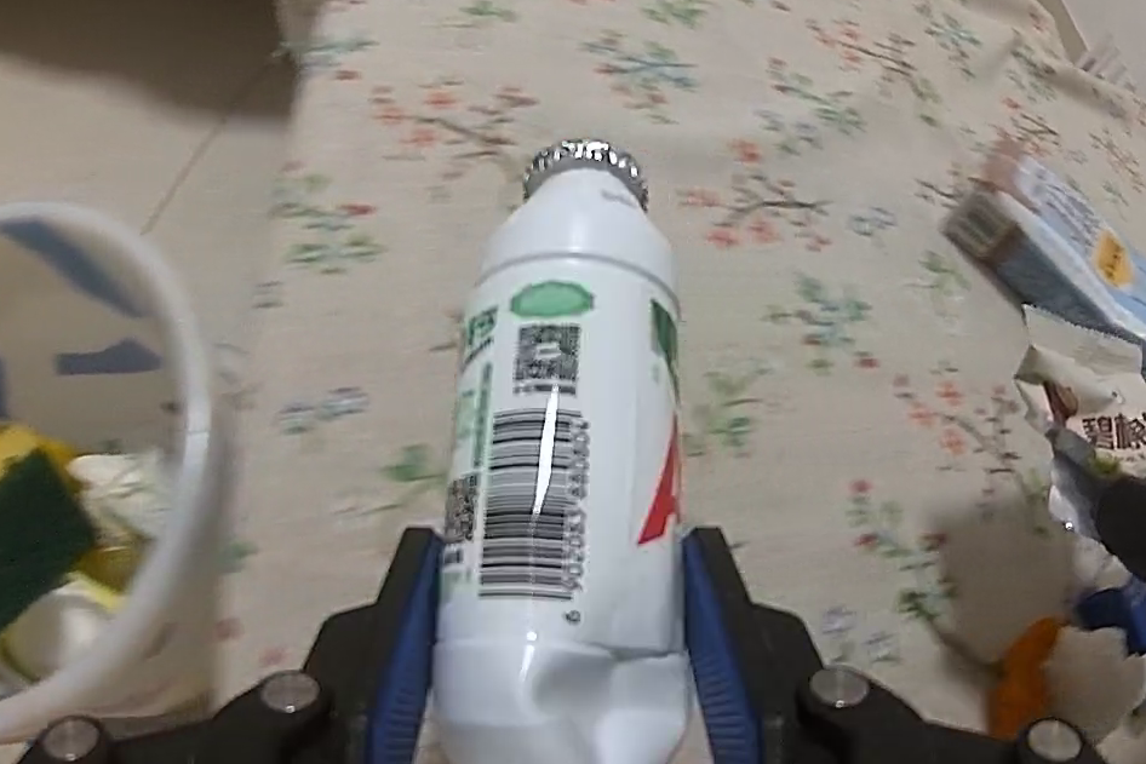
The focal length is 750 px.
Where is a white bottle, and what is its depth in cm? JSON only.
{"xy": [560, 633], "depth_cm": 9.3}
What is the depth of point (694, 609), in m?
0.101
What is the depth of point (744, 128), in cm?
27.7
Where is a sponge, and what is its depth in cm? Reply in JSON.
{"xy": [0, 535], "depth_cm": 21.8}
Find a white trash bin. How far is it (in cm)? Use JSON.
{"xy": [81, 344], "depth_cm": 28.0}
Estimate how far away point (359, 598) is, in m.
0.176
